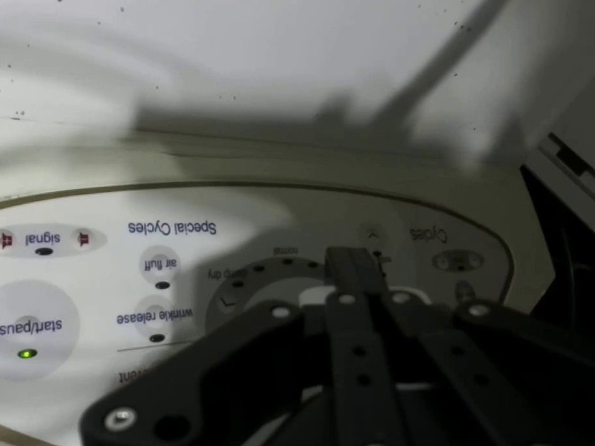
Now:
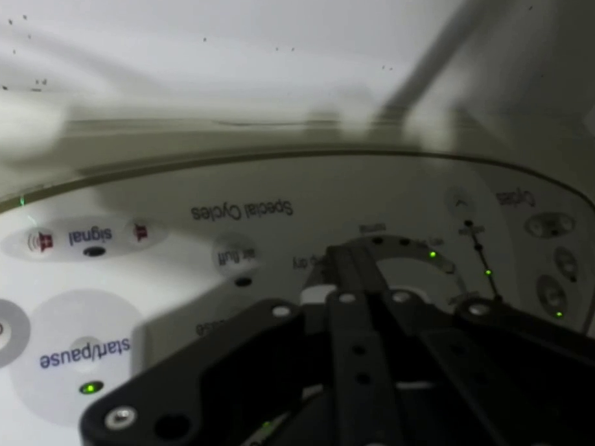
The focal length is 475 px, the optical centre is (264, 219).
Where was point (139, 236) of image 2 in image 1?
[82, 242]
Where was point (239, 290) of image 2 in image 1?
[158, 292]
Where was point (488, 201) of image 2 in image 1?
[400, 236]
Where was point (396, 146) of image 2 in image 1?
[324, 182]
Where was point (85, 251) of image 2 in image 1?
[36, 250]
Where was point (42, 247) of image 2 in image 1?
[3, 244]
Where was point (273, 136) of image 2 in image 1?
[211, 167]
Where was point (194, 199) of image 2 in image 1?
[133, 216]
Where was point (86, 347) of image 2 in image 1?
[27, 323]
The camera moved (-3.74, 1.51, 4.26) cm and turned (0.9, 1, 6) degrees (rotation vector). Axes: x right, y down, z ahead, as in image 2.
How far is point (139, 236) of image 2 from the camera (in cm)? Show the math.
In image 1: (82, 242)
Lens distortion: small
Without the rotation = (82, 242) rotated by (-0.9, -1, -6) degrees = (76, 269)
Shift in x = 76 - 139 = -63 px
Pixels from centre = 76 - 264 = -188 px
Depth = (focal length * move right - pixels from centre * move ahead) / shift = (475 * (-3.74) - (-188) * 4.26) / (-63) = (-1776.5 - (-800.88)) / (-63) = -975.62 / (-63) = 15.5 cm
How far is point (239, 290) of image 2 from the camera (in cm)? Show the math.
In image 1: (158, 292)
Lens distortion: small
Without the rotation = (158, 292) rotated by (-0.9, -1, -6) degrees = (158, 311)
Shift in x = 158 - 239 = -81 px
Pixels from centre = 158 - 264 = -106 px
Depth = (focal length * move right - pixels from centre * move ahead) / shift = (475 * (-3.74) - (-106) * 4.26) / (-81) = (-1776.5 - (-451.56)) / (-81) = -1324.94 / (-81) = 16.4 cm
